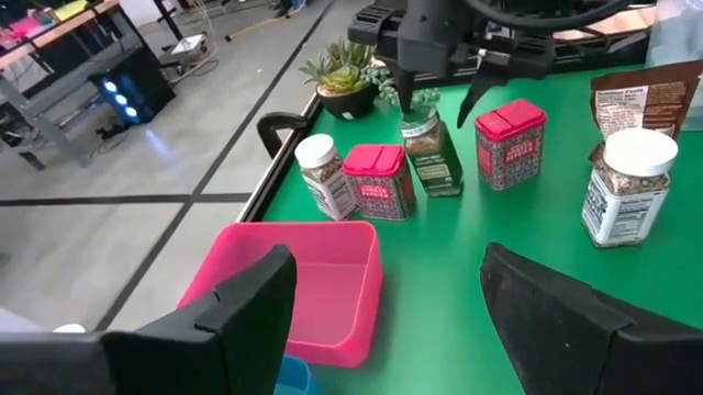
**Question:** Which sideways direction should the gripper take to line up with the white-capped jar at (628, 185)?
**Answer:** right

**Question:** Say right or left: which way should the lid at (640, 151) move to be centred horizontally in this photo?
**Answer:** left

